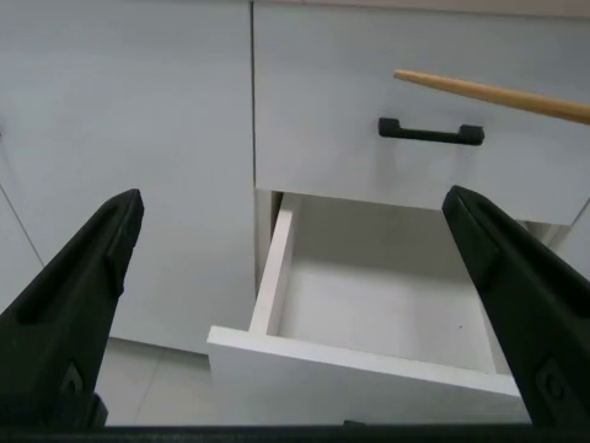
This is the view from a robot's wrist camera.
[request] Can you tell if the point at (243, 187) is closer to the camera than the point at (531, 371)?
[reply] no
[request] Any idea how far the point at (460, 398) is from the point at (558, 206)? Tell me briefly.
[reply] Best guess: 26.4 centimeters.
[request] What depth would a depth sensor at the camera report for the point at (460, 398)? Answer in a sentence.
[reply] It's roughly 35.0 centimeters from the lens.
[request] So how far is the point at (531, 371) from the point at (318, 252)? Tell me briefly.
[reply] Best guess: 56.9 centimeters.
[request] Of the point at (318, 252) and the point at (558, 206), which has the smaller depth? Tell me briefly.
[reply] The point at (558, 206), it seems.
